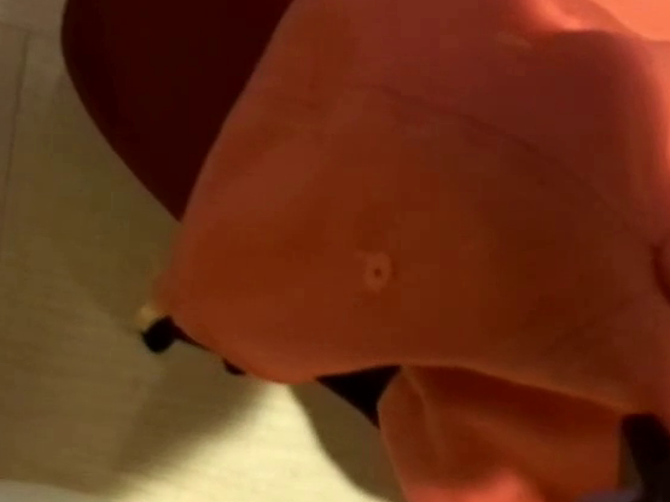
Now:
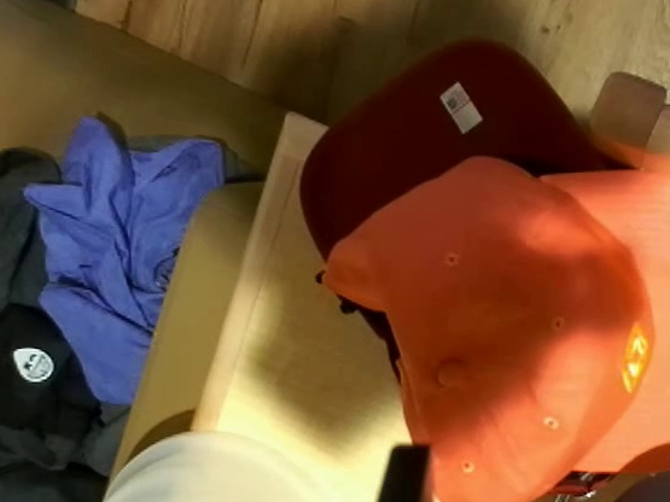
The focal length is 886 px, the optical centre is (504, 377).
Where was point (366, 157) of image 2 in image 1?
[149, 1]
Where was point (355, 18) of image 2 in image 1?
out of view
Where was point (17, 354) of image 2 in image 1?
out of view
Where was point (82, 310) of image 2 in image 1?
out of view
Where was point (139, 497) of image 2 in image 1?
out of view
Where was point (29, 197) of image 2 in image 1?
out of view
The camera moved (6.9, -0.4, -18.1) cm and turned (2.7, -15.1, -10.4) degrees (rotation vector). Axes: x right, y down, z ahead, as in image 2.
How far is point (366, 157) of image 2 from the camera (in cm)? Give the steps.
Same point in image 1: (149, 1)
Lens distortion: small
Without the rotation = (149, 1) rotated by (-2.7, 15.1, 10.4) degrees = (465, 36)
Disparity in y = 36 - 157 = -121 px
Pixels from centre = 36 - 377 = -341 px
Depth = (focal length · move down - pixels from centre · move ahead) / disparity = (886 · (-0.4) - (-341) · (-18.1)) / (-121) = (-354.4 - 6172.1) / (-121) = -6526.5 / (-121) = 53.9 cm
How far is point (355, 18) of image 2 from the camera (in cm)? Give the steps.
Same point in image 1: out of view, so can't triangulate
Depth by eye ≈ 133.1 cm
